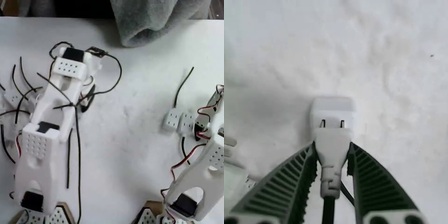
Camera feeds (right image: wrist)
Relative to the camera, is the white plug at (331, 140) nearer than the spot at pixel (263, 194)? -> no
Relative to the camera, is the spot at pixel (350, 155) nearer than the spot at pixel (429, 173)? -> yes
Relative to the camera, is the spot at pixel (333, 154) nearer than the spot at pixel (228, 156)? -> yes
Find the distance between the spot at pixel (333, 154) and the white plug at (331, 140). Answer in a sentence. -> Going straight from the spot at pixel (333, 154) to the white plug at (331, 140) covers 0.3 inches.
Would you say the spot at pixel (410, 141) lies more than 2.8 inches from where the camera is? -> yes
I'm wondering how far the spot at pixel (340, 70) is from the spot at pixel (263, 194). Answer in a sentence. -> The segment joining the spot at pixel (263, 194) and the spot at pixel (340, 70) has a length of 3.5 inches.
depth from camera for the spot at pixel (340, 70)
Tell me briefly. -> The spot at pixel (340, 70) sits 5.6 inches from the camera.
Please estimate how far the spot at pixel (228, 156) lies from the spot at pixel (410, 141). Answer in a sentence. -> The spot at pixel (228, 156) and the spot at pixel (410, 141) are 5.2 inches apart.
